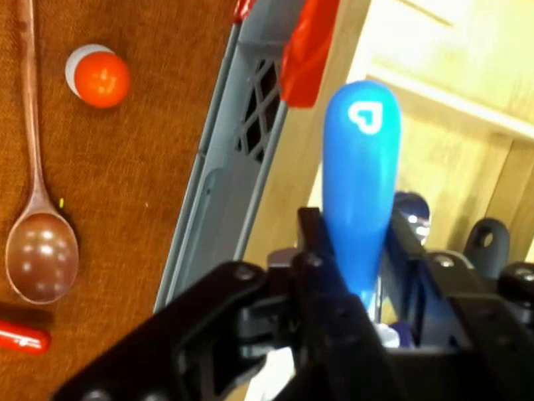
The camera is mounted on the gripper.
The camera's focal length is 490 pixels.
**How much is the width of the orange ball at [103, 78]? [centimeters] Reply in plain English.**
Somewhere near 3.1 cm.

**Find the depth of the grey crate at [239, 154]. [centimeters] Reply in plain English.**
31.3 cm from the camera.

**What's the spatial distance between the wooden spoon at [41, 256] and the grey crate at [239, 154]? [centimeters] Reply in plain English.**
Estimated: 14.4 cm.

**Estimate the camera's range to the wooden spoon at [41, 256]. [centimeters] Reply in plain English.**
Looks like 31.5 cm.

